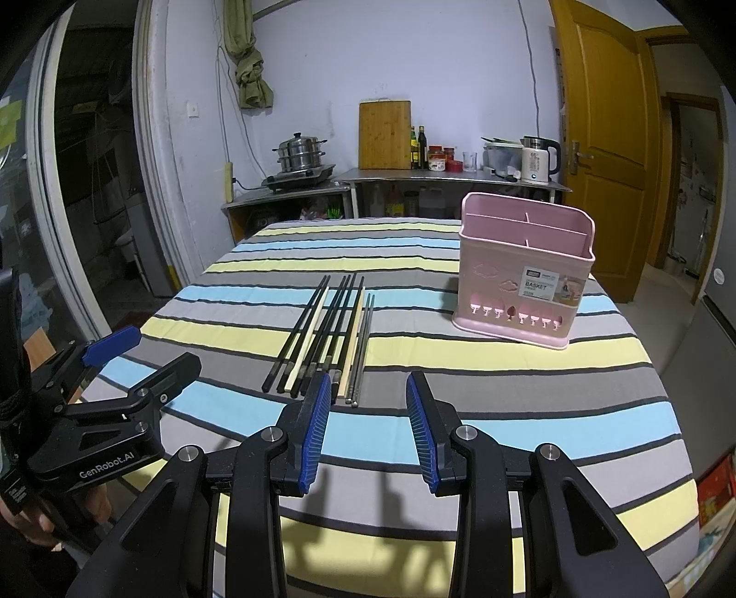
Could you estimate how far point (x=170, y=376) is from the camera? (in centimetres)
About 12.9 cm.
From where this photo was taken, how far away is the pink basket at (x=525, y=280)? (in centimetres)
About 25.0 cm.
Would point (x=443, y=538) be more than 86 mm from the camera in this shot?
Yes.
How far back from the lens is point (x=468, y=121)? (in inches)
About 52.2 in.
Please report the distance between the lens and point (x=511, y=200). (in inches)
About 11.6 in.
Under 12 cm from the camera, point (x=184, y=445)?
No.
